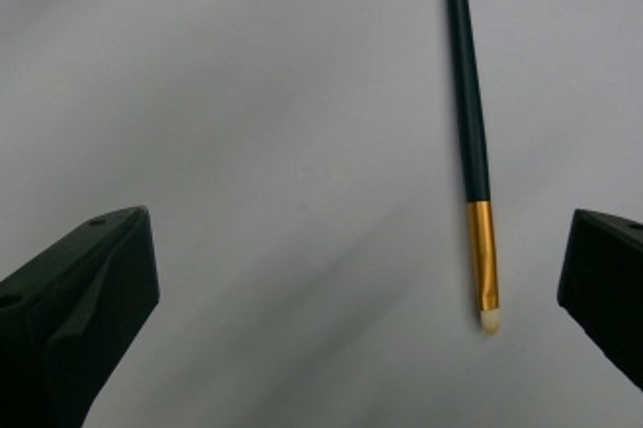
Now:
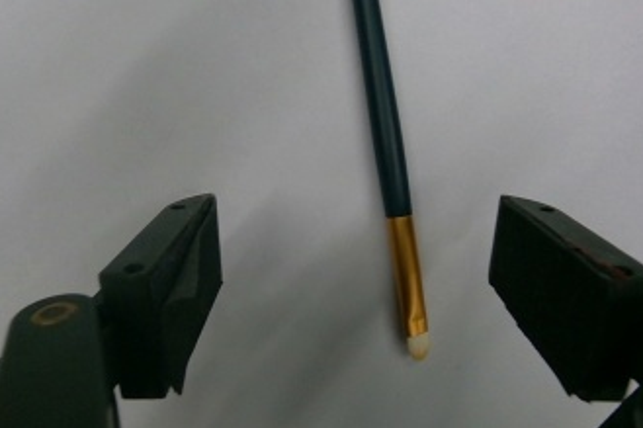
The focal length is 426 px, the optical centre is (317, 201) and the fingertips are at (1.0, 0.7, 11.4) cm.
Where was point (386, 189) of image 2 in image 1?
[468, 176]
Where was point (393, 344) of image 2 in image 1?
[467, 318]
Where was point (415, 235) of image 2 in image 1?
[492, 219]
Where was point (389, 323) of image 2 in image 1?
[464, 297]
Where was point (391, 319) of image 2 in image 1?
[466, 292]
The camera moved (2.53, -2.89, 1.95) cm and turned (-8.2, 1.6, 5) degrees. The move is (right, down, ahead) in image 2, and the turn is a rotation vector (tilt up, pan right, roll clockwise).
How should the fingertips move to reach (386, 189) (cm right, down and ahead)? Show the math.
In image 1: (468, 176)
Lens distortion: small
Corrected for the turn = (468, 176) rotated by (8.2, -1.6, -5) degrees = (452, 102)
Shift in y = 102 - 189 = -87 px
Pixels from centre = 102 - 201 = -99 px
Depth = (focal length * move down - pixels from centre * move ahead) / shift = (426 * (-2.89) - (-99) * 1.95) / (-87) = (-1231.14 - (-193.05)) / (-87) = -1038.09 / (-87) = 11.9 cm
Right of the camera = (x - centre x) * depth / focal length = (386 - 317) * 11.9 / 426 = 1.9 cm
Down from the camera = (y - centre y) * depth / focal length = (189 - 201) * 11.9 / 426 = -0.3 cm
From the fingertips = (right, down, depth) - fingertips = (1.9, -0.3, 11.9) - (1.0, 0.7, 11.4) = (0.9, -1.0, 0.5) cm
Between the fingers? maybe
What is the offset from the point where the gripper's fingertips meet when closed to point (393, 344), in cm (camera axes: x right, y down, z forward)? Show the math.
In image 1: (467, 318)
Lens distortion: small
Corrected for the turn = (467, 318) rotated by (8.2, -1.6, -5) degrees = (457, 241)
Shift in y = 241 - 344 = -103 px
Pixels from centre = 241 - 201 = 40 px
Depth = (focal length * move down - pixels from centre * move ahead) / shift = (426 * (-2.89) - 40 * 1.95) / (-103) = (-1231.14 - 78) / (-103) = -1309.14 / (-103) = 12.7 cm
Right of the camera = (x - centre x) * depth / focal length = (393 - 317) * 12.7 / 426 = 2.3 cm
Down from the camera = (y - centre y) * depth / focal length = (344 - 201) * 12.7 / 426 = 4.3 cm
From the fingertips = (right, down, depth) - fingertips = (2.3, 4.3, 12.7) - (1.0, 0.7, 11.4) = (1.3, 3.6, 1.3) cm
Between the fingers? no
